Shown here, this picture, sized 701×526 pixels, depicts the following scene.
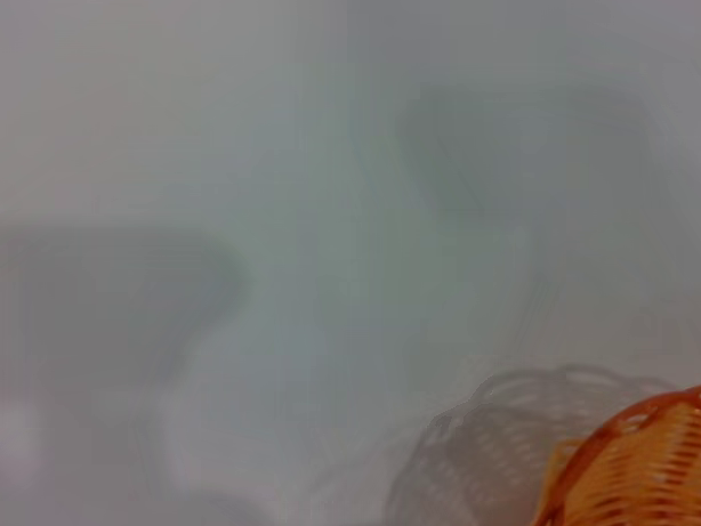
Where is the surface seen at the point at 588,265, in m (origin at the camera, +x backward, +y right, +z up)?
(-0.276, 0.093, -0.001)

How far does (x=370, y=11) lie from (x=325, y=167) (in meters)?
0.071

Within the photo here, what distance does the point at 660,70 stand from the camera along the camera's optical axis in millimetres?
316

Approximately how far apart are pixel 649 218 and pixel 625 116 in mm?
46

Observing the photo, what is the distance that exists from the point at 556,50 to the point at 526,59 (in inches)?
0.65

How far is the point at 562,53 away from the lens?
30.1 cm

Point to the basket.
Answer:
(637, 474)

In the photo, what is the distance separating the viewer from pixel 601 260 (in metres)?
0.278

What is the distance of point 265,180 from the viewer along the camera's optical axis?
0.815ft

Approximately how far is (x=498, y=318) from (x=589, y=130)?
0.311 ft

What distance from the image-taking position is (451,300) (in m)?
0.257

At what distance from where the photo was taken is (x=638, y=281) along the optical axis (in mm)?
281

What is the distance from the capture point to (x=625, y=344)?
0.894 ft

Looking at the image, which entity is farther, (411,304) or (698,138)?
(698,138)

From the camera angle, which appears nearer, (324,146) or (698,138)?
(324,146)

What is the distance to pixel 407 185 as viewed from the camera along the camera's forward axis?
26.1 centimetres

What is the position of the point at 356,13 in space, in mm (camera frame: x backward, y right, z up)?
(-275, 2, 98)

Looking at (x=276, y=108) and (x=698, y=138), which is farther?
(x=698, y=138)
